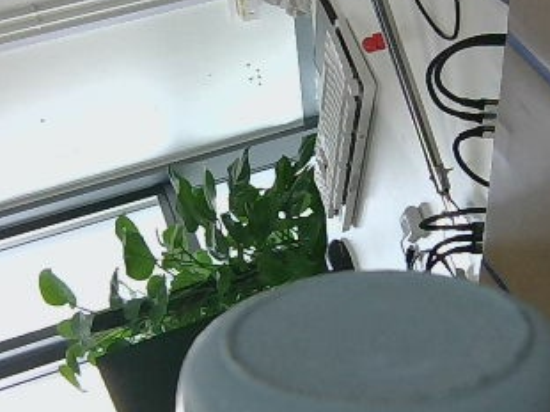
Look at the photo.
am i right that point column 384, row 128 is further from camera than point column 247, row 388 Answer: yes
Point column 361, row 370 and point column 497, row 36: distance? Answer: 582 mm
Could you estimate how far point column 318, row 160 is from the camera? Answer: 1470 mm
